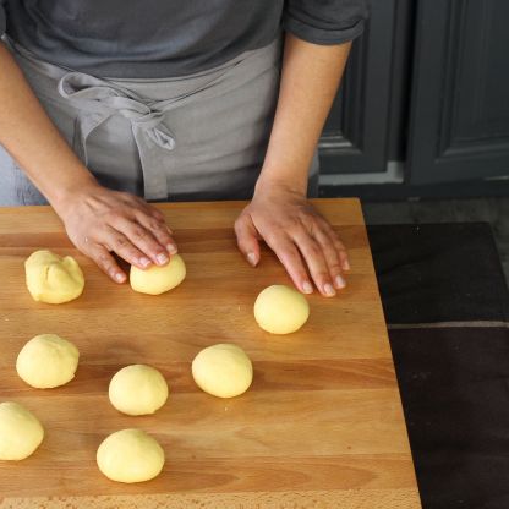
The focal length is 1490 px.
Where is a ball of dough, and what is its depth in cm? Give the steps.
Pixel: (130, 456)
Edges: (96, 455), (163, 458)
Size in pixels = sqrt((163 - 96)^2 + (458 - 455)^2) = 67 px
Real size ≈ 7.1 cm
Distance from the camera = focal length * real size / size in pixels = 1490 * 7.1 / 67 = 157.9 cm
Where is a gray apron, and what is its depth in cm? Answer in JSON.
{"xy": [156, 129], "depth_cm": 194.2}
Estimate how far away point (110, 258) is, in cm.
181.2
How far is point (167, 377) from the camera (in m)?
1.67
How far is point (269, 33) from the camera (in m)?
1.91
